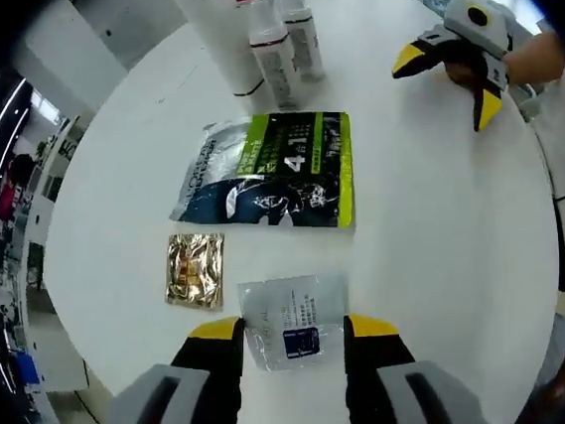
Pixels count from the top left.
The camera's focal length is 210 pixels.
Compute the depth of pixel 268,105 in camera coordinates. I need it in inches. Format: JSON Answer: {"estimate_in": 7.3}
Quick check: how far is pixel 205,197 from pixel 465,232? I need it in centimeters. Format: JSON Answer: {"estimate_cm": 21.5}
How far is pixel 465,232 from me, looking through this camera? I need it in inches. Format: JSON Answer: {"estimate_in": 4.5}
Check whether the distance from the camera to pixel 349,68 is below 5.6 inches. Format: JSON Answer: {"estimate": false}
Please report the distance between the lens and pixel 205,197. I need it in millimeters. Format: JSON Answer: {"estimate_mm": 172}
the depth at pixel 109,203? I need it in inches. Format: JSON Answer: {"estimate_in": 9.1}
